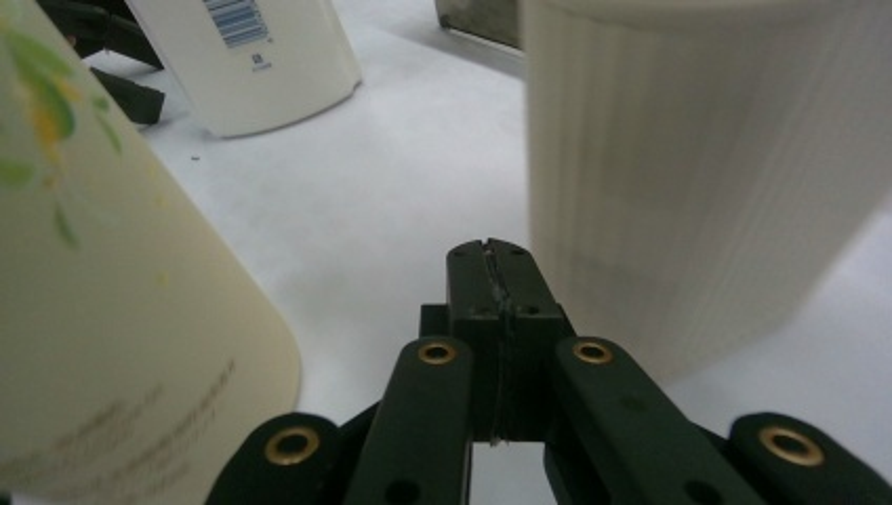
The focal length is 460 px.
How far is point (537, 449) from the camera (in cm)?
13.4
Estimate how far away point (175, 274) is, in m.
0.105
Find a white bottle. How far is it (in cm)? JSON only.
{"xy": [257, 57], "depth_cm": 23.7}
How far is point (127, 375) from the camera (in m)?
0.096
